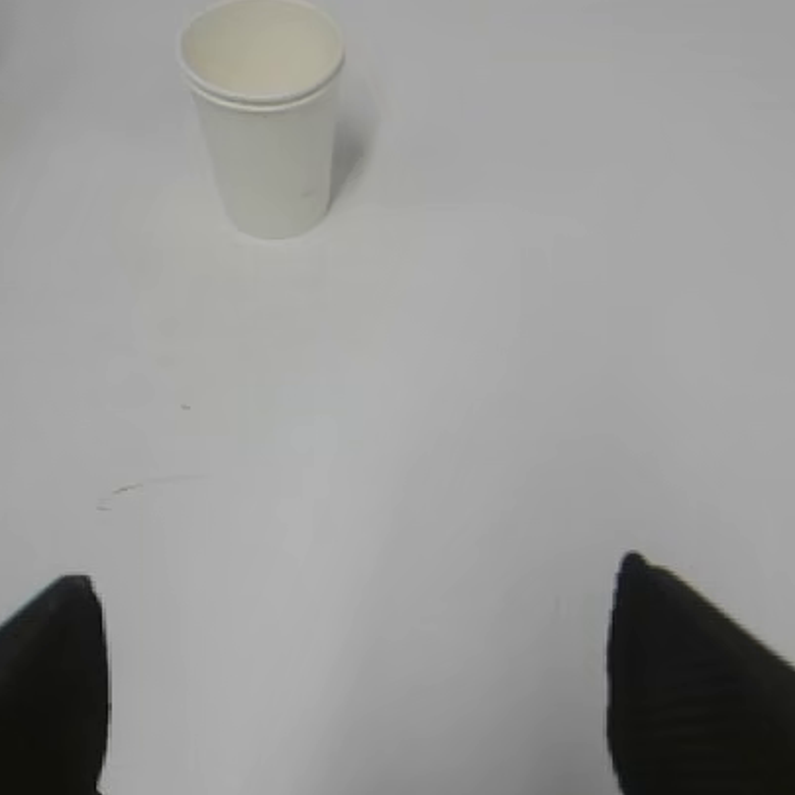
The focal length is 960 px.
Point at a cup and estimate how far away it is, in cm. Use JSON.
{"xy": [260, 55], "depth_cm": 43.8}
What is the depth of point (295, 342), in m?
0.439
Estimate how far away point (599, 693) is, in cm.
35.2
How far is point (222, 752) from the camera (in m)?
0.338
